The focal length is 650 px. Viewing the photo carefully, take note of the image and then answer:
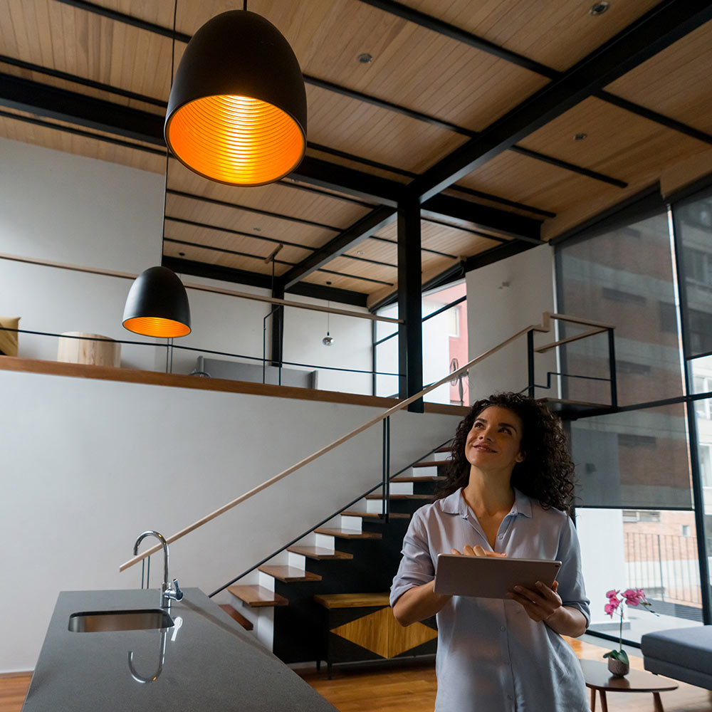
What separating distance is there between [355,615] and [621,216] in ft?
15.3

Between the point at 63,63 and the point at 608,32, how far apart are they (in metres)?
3.89

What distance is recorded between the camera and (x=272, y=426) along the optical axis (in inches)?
229

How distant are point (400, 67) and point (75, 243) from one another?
3.44 meters

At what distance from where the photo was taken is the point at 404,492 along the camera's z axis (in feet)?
20.2

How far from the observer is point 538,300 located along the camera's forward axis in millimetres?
7398

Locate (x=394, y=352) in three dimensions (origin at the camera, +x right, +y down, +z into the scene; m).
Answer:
(0.63, -0.06, 10.67)

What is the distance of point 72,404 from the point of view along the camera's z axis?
5.07m

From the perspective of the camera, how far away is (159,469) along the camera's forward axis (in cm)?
529

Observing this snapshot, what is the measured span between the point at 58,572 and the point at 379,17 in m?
4.51

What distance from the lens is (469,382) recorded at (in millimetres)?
8117

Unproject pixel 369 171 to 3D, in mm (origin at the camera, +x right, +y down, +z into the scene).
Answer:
(135, -1796, 6312)

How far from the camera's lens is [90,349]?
554 centimetres

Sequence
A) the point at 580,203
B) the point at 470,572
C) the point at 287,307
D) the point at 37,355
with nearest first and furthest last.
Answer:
the point at 470,572 → the point at 37,355 → the point at 580,203 → the point at 287,307

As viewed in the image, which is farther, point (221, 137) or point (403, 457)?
point (403, 457)

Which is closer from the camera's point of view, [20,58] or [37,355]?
[20,58]

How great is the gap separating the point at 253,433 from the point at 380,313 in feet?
18.0

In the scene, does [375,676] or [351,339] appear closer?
[375,676]

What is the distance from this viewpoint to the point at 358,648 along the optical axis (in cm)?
480

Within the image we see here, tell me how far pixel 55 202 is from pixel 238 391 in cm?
255

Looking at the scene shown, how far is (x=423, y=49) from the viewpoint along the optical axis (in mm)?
4539

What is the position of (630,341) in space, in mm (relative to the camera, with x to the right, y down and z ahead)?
(2678, -142, 6336)

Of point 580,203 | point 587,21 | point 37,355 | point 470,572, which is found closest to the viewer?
point 470,572
